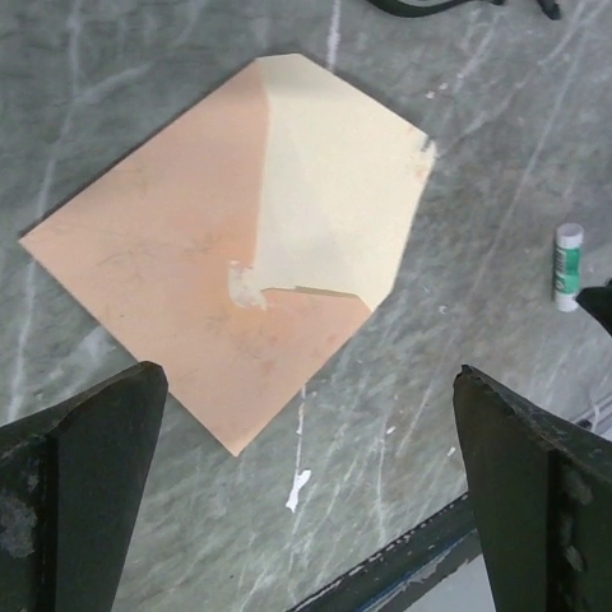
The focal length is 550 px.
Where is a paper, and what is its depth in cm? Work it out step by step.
Pixel: (227, 247)
Endpoints: (127, 348), (372, 101)
Span in pixels = √((372 − 127)² + (348 − 101)²) = 348 px
Physical span ≈ 16.1 cm
Depth = focal length × physical span / span in pixels = 550 × 16.1 / 348 = 25.4 cm
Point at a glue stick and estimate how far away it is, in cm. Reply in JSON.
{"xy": [568, 235], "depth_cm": 43.8}
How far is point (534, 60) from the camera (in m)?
0.34
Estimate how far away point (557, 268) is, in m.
0.46
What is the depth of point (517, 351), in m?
0.49
